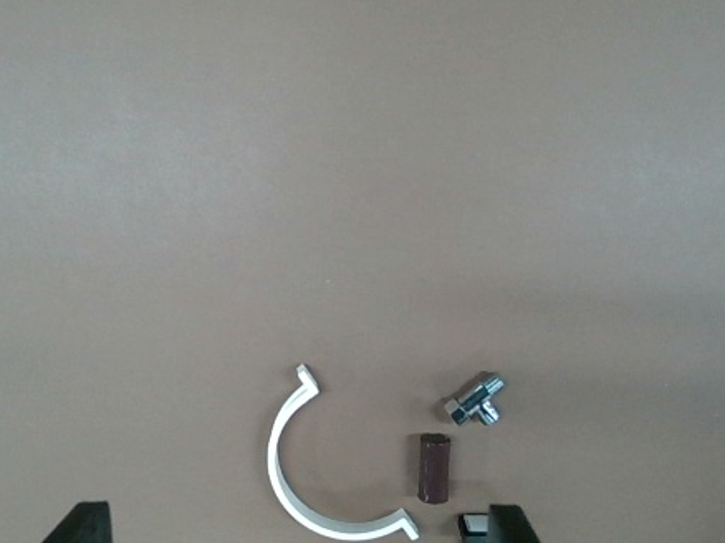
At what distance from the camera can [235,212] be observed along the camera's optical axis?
59.7 cm

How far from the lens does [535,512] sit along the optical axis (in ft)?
2.077

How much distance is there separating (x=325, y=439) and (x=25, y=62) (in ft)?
1.467

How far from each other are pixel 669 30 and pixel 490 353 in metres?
0.337

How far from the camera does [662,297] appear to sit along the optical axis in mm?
621

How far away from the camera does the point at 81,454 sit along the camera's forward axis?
23.96 inches

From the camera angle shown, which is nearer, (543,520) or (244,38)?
(244,38)

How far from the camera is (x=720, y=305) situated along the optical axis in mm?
624

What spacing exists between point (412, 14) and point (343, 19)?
0.063 meters

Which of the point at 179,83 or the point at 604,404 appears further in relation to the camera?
the point at 604,404

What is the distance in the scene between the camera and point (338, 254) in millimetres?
604

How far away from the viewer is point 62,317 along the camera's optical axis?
1.959 feet

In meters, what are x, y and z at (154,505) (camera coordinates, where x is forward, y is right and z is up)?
(0.616, -0.205, -0.231)

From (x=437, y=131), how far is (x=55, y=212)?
1.191ft

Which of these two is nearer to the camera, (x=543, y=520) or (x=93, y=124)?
(x=93, y=124)

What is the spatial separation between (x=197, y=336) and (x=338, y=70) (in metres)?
0.280

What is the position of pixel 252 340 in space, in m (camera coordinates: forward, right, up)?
(0.607, -0.105, -0.066)

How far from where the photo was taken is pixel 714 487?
639mm

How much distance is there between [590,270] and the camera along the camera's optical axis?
0.616 m

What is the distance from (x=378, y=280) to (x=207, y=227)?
16.7cm

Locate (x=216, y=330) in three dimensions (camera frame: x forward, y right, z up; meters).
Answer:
(0.605, -0.140, -0.056)
